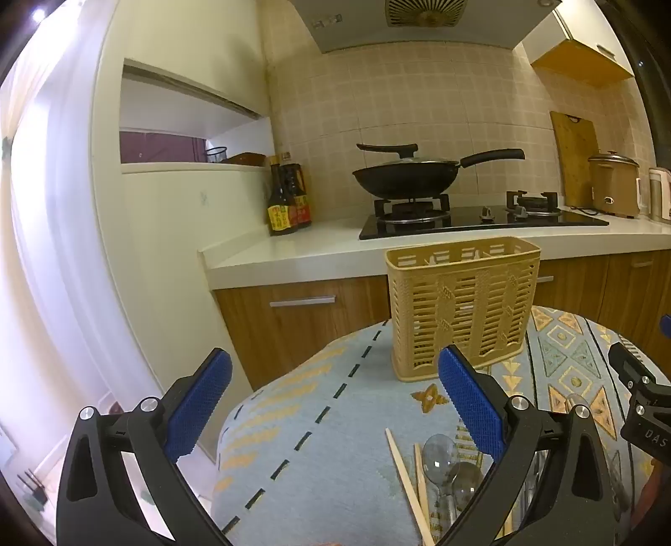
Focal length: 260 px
Between point [287, 72] and point [245, 274], the one that lies farther from the camera is point [287, 72].
Behind point [192, 291], at a greater camera distance, sits point [301, 175], by 0.410 meters.
Checking point [227, 135] against point [273, 194], the farther from the camera turns out to be point [227, 135].
The Euclidean distance from point [287, 72] to point [227, 135] measures 0.391 meters.
The Euclidean distance from point [273, 194] to point [245, 274] measures 0.397 meters.
Point [358, 129] is at a depth of 0.905 meters.
